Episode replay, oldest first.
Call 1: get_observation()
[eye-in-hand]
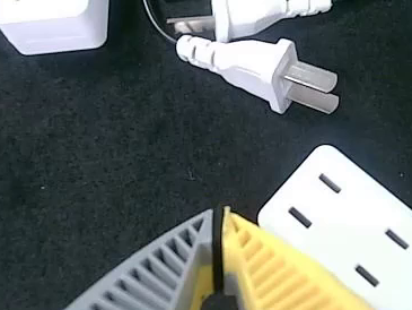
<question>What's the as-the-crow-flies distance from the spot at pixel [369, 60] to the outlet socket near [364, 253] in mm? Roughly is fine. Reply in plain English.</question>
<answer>The spot at pixel [369, 60] and the outlet socket near [364, 253] sit about 65 mm from each other.</answer>
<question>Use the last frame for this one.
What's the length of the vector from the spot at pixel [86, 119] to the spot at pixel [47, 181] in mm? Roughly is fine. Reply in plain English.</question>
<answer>The direct distance between the spot at pixel [86, 119] and the spot at pixel [47, 181] works out to 23 mm.</answer>
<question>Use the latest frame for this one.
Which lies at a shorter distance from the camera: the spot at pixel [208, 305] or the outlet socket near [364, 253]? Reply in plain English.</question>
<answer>From the camera's viewpoint, the closer of the spot at pixel [208, 305] and the outlet socket near [364, 253] is the outlet socket near [364, 253].</answer>
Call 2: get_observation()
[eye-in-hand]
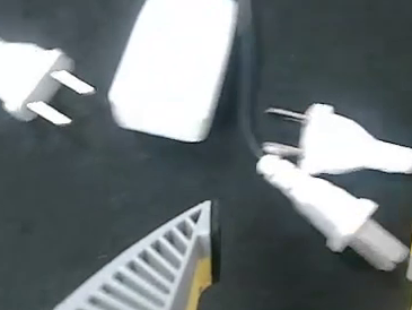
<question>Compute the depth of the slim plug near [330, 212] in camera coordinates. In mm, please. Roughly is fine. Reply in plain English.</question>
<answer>The depth of the slim plug near [330, 212] is 158 mm.</answer>
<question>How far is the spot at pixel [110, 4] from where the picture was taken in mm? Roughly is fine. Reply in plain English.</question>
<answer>The range from the camera to the spot at pixel [110, 4] is 193 mm.</answer>
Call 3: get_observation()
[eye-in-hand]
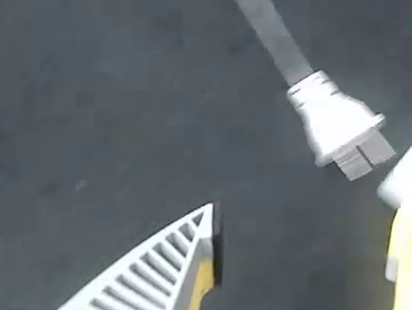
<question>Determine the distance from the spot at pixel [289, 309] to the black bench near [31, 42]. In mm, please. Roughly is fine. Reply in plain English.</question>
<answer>The segment joining the spot at pixel [289, 309] and the black bench near [31, 42] has a length of 167 mm.</answer>
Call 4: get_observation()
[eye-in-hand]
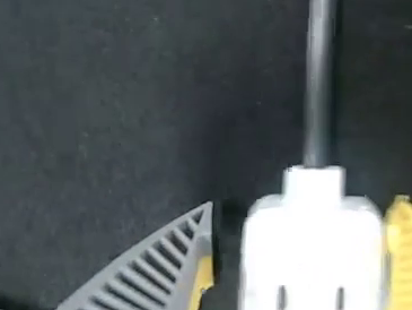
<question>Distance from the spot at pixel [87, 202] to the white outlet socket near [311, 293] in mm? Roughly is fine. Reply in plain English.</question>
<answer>The actual distance between the white outlet socket near [311, 293] and the spot at pixel [87, 202] is close to 54 mm.</answer>
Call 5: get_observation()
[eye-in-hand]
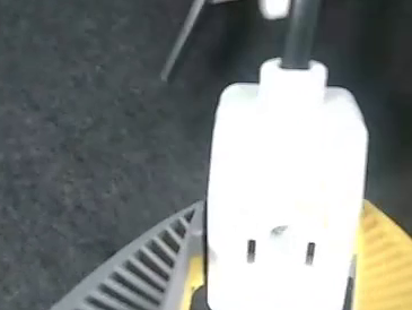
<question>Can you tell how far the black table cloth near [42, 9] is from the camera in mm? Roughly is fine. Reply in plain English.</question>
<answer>The distance between the lens and the black table cloth near [42, 9] is 118 mm.</answer>
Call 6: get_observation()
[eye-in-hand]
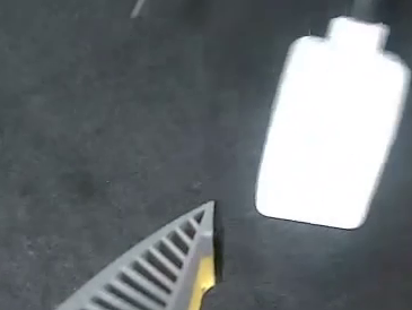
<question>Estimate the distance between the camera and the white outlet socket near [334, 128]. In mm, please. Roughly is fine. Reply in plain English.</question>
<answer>The z-distance from the camera to the white outlet socket near [334, 128] is 128 mm.</answer>
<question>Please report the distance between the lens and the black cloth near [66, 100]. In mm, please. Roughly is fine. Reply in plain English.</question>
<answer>Along the camera's viewing axis, the black cloth near [66, 100] is 155 mm out.</answer>
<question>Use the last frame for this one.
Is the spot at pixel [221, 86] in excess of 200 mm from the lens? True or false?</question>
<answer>False.</answer>
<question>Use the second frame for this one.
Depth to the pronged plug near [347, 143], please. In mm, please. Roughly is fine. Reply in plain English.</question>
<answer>The camera is separated from the pronged plug near [347, 143] by 171 mm.</answer>
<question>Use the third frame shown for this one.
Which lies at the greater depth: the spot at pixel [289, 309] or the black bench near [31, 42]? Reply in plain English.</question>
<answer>As for the spot at pixel [289, 309] and the black bench near [31, 42], the farther away is the black bench near [31, 42].</answer>
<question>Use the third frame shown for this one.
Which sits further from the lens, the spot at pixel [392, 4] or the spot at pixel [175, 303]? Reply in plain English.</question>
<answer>Of the spot at pixel [175, 303] and the spot at pixel [392, 4], the more distant from the viewpoint is the spot at pixel [392, 4].</answer>
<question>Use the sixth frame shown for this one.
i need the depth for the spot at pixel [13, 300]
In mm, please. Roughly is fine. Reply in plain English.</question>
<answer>The estimated depth of the spot at pixel [13, 300] from the camera is 190 mm.</answer>
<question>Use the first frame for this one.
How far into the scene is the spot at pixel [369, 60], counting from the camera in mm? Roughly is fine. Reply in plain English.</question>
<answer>The spot at pixel [369, 60] is at a depth of 160 mm.</answer>
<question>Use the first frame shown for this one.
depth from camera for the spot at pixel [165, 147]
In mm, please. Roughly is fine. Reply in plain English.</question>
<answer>From the lens, the spot at pixel [165, 147] is about 162 mm away.</answer>
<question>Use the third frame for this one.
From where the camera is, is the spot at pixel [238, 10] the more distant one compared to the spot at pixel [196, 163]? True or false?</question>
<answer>True.</answer>
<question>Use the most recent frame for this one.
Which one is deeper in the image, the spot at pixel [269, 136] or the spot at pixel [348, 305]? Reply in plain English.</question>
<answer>Between the spot at pixel [269, 136] and the spot at pixel [348, 305], the one that lies farther from the camera is the spot at pixel [348, 305].</answer>
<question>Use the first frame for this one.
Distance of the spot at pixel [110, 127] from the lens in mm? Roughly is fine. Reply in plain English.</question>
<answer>The image puts the spot at pixel [110, 127] at a depth of 166 mm.</answer>
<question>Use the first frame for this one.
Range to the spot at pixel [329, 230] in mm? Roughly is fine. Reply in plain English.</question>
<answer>From where the picture was taken, the spot at pixel [329, 230] is about 131 mm away.</answer>
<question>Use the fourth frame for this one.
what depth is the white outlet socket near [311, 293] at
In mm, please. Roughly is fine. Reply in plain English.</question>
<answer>In camera coordinates, the white outlet socket near [311, 293] has a depth of 103 mm.</answer>
